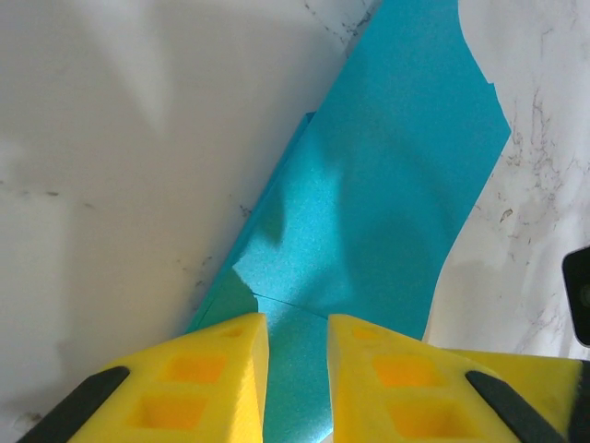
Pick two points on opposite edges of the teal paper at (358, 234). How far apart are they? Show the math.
Actual size ≈ 13.1 cm
Edge pixels: (266, 402), (464, 43)
Size in pixels = √((464 - 266)² + (402 - 43)²) = 410 px
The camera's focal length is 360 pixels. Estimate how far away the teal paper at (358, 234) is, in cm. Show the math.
Depth = focal length · actual size / size in pixels = 360 · 13.1 / 410 = 11.5 cm
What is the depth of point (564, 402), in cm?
8.1
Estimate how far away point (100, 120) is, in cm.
6.2
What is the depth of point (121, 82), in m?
0.062
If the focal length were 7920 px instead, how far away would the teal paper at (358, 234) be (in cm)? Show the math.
Depth = focal length · actual size / size in pixels = 7920 · 13.1 / 410 = 253.1 cm
